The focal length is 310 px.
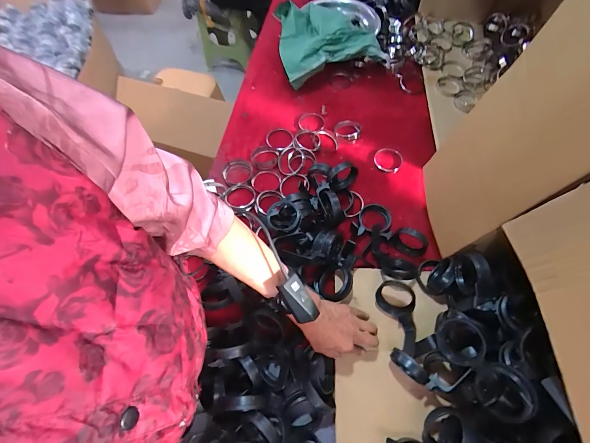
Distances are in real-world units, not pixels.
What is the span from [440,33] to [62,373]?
123.2 centimetres

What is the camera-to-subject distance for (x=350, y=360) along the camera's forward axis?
1.888 feet

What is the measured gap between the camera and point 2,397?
15.3 cm

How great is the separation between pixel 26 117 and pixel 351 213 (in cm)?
61.3

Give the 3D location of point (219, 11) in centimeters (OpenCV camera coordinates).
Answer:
(-40.4, -112.0, 162.4)

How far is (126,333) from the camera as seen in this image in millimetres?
223

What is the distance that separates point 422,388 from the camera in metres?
0.543

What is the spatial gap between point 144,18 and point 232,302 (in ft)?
7.886

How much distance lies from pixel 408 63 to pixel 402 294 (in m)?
0.714

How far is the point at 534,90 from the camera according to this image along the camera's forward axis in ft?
1.392

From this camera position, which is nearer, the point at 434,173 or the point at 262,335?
the point at 262,335

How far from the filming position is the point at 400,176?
76.4cm

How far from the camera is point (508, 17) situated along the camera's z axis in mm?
969

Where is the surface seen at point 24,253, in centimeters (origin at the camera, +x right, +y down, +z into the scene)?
(-14.6, 1.7, 16.5)

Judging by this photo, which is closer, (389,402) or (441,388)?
(441,388)

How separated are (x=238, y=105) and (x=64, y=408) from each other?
81.1 centimetres

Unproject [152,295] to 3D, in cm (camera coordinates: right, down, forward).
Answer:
(-11.6, 6.0, 25.0)

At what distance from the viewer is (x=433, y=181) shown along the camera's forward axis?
2.195 ft

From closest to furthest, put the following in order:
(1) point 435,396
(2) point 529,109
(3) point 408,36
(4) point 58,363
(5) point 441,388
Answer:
(4) point 58,363 → (2) point 529,109 → (5) point 441,388 → (1) point 435,396 → (3) point 408,36

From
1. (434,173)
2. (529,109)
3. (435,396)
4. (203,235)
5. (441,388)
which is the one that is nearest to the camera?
(203,235)

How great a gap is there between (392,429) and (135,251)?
54.4 centimetres

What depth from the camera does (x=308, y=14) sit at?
924 mm

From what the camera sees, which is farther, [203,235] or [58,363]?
[203,235]
